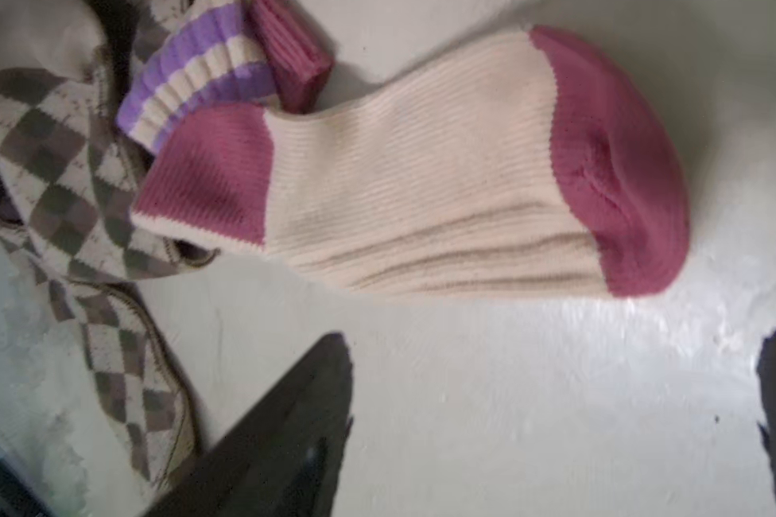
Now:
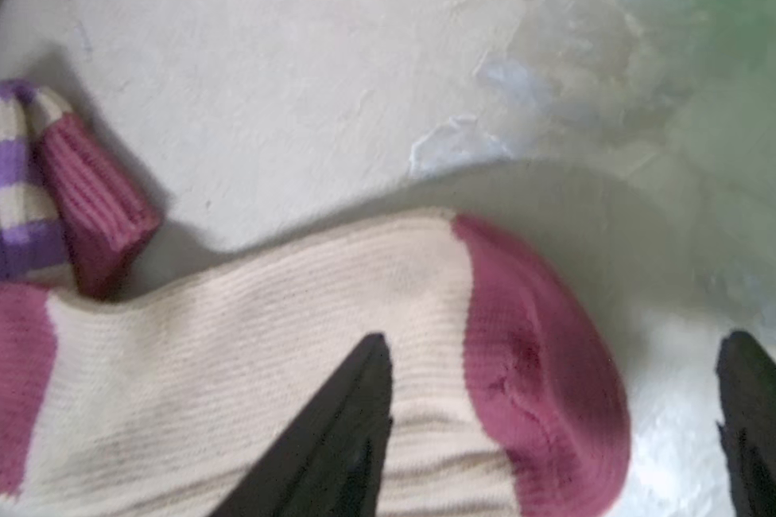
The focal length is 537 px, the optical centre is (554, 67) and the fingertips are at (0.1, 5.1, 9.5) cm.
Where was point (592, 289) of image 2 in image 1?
[666, 93]
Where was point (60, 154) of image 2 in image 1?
[262, 15]
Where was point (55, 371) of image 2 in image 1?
[274, 163]
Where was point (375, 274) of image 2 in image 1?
[480, 87]
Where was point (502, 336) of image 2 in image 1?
[582, 133]
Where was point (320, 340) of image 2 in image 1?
[442, 140]
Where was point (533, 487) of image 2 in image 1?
[614, 261]
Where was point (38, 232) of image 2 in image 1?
[255, 70]
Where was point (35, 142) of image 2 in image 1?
[247, 7]
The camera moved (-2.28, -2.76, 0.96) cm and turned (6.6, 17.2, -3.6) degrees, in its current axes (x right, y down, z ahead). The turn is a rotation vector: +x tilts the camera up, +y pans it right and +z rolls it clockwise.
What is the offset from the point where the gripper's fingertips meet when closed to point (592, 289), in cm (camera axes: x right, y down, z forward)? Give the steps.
Same point in image 1: (666, 93)
Lens distortion: small, but non-square pixels can throw off triangulation
Depth ≈ 13.1 cm
Right of the camera ≈ 0.9 cm
Down from the camera ≈ 5.1 cm
Offset = (right, down, depth) - fingertips = (0.9, 5.1, 13.1) - (0.1, 5.1, 9.5) = (0.8, 0.0, 3.6) cm
Between the fingers? no
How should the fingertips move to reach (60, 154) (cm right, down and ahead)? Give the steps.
Same point in image 1: (262, 15)
Lens distortion: small, but non-square pixels can throw off triangulation
Depth ≈ 14.8 cm
Right of the camera = (x - centre x) × depth / focal length = (60 - 554) × 14.8 / 537 = -13.6 cm
Down from the camera = (y - centre y) × depth / focal length = (154 - 67) × 14.8 / 537 = 2.4 cm
Offset = (right, down, depth) - fingertips = (-13.6, 2.4, 14.8) - (0.1, 5.1, 9.5) = (-13.7, -2.7, 5.3) cm
Between the fingers? no
